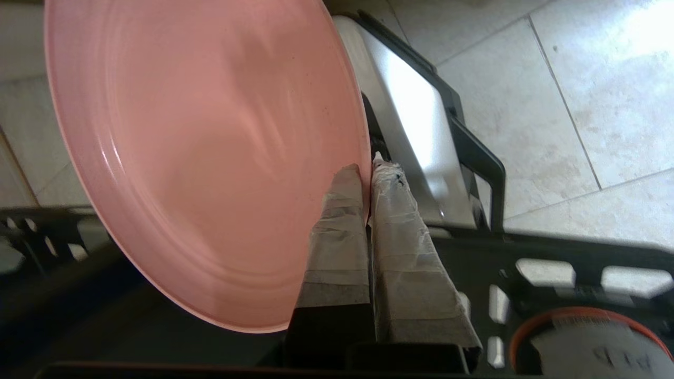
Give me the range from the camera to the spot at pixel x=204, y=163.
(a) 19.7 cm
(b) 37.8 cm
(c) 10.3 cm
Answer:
(a) 19.7 cm
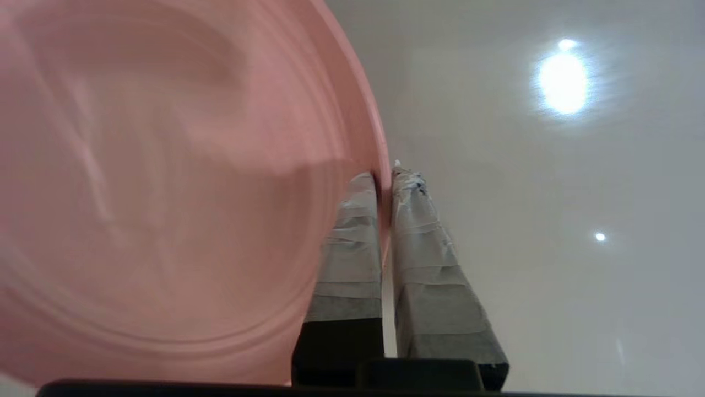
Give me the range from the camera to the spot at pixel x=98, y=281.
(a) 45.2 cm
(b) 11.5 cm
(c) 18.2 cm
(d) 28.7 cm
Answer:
(c) 18.2 cm
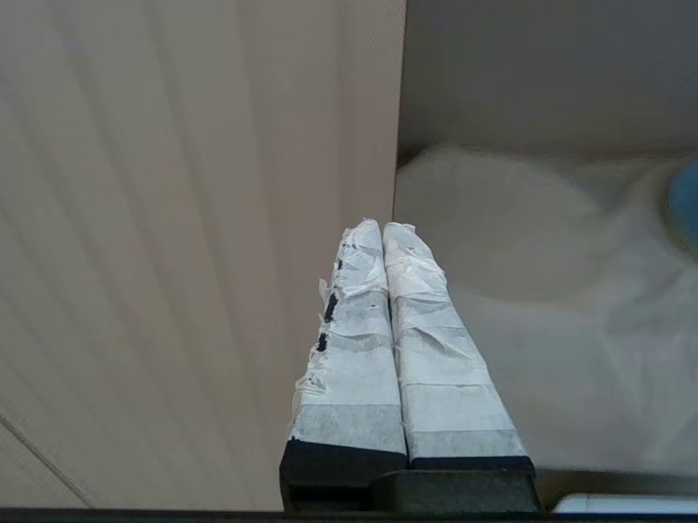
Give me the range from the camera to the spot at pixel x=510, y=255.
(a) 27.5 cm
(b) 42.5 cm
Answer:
(b) 42.5 cm
